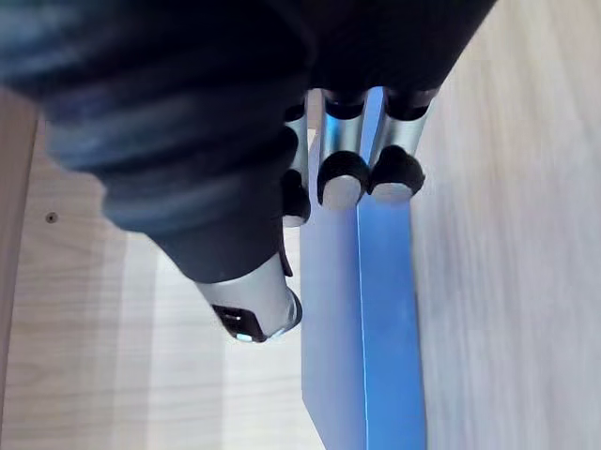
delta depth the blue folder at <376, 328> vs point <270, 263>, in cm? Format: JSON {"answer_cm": 11.3}
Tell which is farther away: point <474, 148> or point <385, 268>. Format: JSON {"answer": "point <385, 268>"}
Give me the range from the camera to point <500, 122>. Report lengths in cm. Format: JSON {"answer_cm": 13.7}
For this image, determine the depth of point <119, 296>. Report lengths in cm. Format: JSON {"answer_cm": 38.6}
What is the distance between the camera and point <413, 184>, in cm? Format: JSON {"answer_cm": 11.1}
